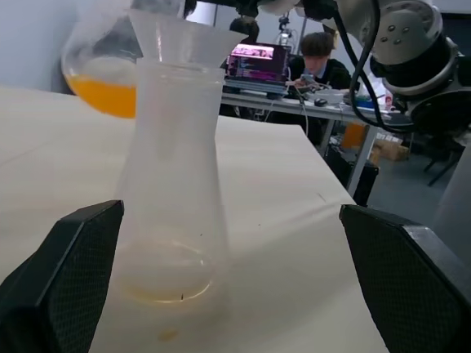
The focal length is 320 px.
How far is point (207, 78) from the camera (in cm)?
15.0
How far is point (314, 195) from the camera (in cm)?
40.3
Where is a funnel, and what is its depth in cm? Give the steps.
Position in the image: (171, 40)
Edge pixels: (135, 31), (228, 54)
Size in pixels = √((228 - 135)² + (54 - 31)²) = 96 px
Physical size ≈ 4.4 cm
Distance from the camera = focal length · physical size / size in pixels = 320 · 4.4 / 96 = 14.7 cm
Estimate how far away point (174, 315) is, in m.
0.20
